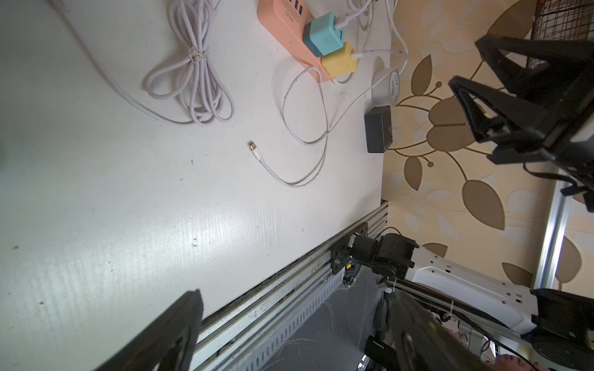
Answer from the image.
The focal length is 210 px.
Find the depth of the teal charger.
28.2 cm
I need the width of the teal charger.
4.5 cm
